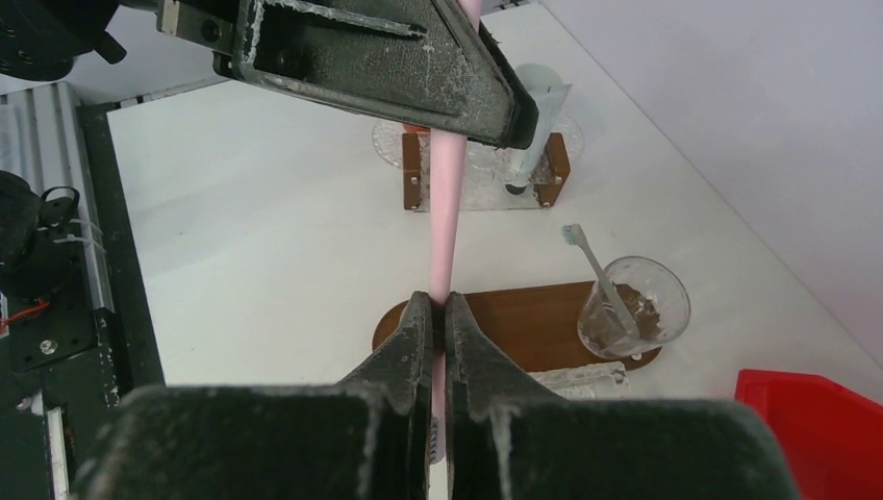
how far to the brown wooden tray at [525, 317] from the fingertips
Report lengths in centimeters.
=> 34.0 centimeters
